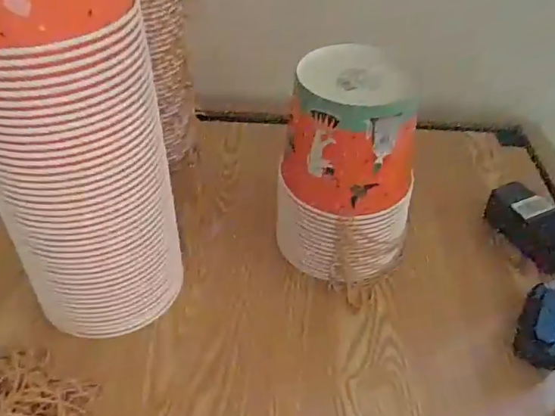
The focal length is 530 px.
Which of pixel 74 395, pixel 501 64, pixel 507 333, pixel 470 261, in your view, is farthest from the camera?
pixel 501 64

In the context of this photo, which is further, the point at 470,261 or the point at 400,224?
the point at 470,261

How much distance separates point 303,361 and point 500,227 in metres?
0.35

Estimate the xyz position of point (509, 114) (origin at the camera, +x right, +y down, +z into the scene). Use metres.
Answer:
(0.393, -0.158, 0.874)

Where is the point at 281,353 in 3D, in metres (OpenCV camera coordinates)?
(0.004, 0.160, 0.575)

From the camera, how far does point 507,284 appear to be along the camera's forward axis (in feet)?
2.19

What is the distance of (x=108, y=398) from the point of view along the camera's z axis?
0.53 meters

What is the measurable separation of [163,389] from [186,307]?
10.6 cm

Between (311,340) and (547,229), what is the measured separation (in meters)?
0.35

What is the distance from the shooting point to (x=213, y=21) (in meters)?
0.91

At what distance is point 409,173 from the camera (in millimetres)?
607

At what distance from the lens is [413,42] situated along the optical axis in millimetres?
1009

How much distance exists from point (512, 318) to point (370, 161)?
27.5 cm

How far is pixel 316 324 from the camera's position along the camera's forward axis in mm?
602

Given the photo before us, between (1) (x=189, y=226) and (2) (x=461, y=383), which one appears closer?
(2) (x=461, y=383)

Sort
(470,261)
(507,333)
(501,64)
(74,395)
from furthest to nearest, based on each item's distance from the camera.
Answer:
1. (501,64)
2. (470,261)
3. (507,333)
4. (74,395)

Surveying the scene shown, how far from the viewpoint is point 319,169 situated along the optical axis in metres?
0.55

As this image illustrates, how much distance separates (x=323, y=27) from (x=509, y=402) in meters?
0.63

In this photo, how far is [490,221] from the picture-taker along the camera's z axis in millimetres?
751

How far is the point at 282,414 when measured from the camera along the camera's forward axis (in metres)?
0.53

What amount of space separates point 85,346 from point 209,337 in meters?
0.13

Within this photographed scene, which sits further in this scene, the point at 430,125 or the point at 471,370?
the point at 430,125

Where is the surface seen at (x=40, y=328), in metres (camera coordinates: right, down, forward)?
(-0.262, 0.134, 0.593)
